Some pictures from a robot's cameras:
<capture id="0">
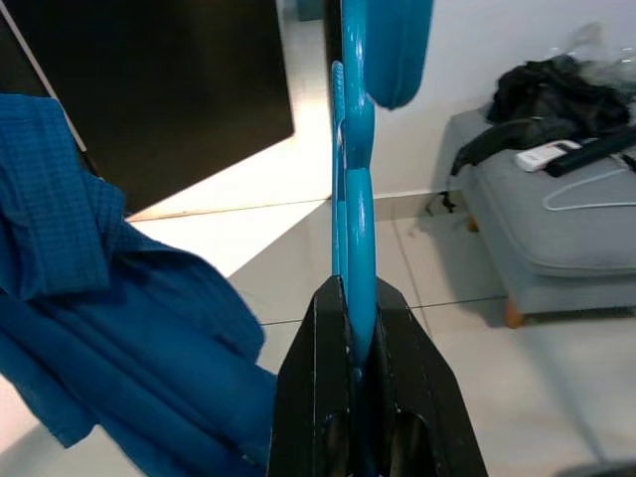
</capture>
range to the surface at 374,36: 79 mm
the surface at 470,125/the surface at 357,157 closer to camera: The surface at 357,157
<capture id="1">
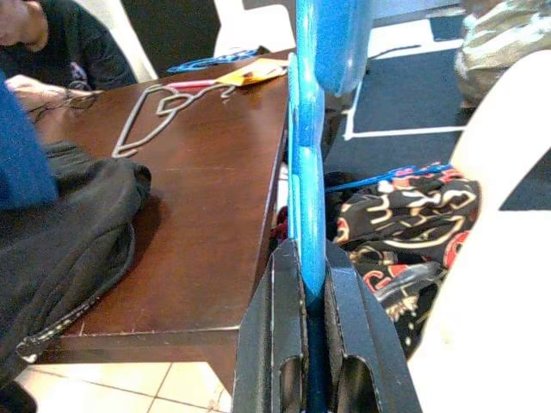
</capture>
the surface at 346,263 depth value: 89 mm
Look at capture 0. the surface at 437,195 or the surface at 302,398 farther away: The surface at 437,195
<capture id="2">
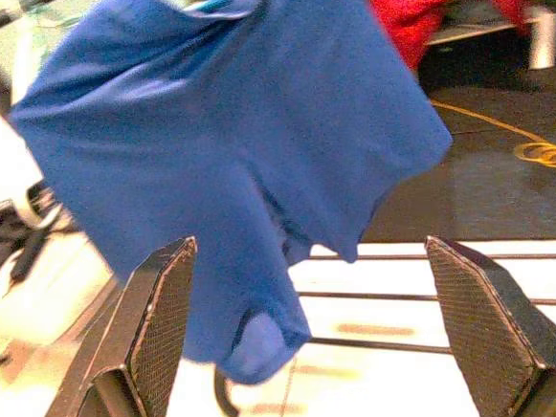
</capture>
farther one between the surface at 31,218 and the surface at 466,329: The surface at 31,218
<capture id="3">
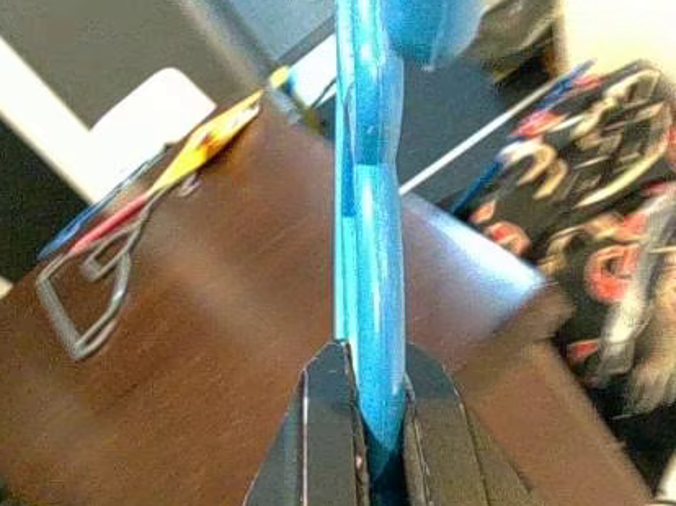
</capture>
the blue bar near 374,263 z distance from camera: 88 mm
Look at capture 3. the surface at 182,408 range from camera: 336 mm
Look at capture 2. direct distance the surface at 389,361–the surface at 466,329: 820 mm
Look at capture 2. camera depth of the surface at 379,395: 798 mm
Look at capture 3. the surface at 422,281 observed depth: 293 mm
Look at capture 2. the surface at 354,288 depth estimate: 972 mm
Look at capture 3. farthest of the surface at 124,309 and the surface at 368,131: The surface at 124,309
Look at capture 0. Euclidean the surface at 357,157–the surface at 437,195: 1117 mm
